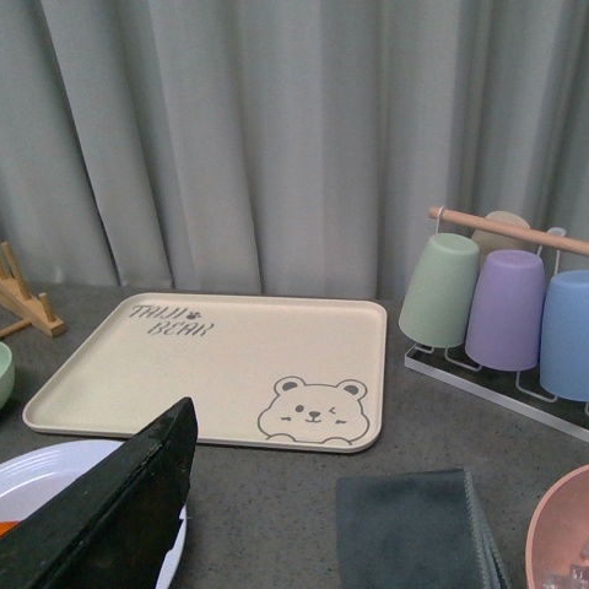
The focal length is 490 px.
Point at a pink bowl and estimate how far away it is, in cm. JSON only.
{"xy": [557, 533], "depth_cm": 33.4}
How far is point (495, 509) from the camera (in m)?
0.41
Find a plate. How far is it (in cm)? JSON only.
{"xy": [11, 490], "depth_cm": 40.8}
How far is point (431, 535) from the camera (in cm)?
38.4
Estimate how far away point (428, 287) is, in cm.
50.5
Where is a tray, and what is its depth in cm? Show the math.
Location: (279, 373)
Opposite edges: (65, 362), (383, 378)
Size in pixels = √((383 - 65)² + (378 - 362)²) = 318 px
Real size ≈ 38.0 cm
Distance = focal length × real size / size in pixels = 490 × 38.0 / 318 = 58.6 cm
